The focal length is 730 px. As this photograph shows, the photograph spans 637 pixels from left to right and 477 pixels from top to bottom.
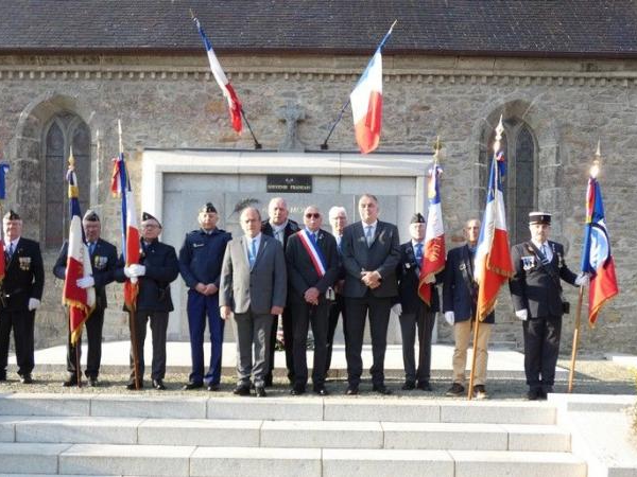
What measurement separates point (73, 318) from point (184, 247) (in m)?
1.42

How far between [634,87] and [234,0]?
8266mm

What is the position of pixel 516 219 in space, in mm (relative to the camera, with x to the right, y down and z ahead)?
(3932, -369, 14494)

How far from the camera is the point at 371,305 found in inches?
308

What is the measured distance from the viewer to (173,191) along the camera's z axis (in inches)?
492

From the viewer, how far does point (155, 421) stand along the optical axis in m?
6.90

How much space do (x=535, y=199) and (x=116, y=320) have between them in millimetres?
8401

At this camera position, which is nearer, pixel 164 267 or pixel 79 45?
pixel 164 267

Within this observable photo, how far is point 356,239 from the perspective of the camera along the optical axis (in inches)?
307

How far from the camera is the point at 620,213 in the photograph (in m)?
13.8

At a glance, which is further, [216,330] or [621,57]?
[621,57]

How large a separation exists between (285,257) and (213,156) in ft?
17.5

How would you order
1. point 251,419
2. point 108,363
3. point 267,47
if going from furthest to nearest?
point 267,47
point 108,363
point 251,419

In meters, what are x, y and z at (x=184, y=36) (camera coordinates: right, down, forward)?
(-2.57, -3.87, 13.95)

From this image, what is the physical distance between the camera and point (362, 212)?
783 cm

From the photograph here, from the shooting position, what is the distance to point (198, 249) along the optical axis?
26.2ft

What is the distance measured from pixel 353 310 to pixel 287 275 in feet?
2.65

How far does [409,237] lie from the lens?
12366mm

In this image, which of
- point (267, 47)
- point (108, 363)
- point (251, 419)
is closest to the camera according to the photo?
point (251, 419)

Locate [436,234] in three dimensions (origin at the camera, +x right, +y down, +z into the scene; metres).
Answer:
(1.30, -0.04, 7.99)

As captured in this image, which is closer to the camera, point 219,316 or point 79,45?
point 219,316

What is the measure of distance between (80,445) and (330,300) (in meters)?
2.84

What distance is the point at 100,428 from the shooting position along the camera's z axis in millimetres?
6702
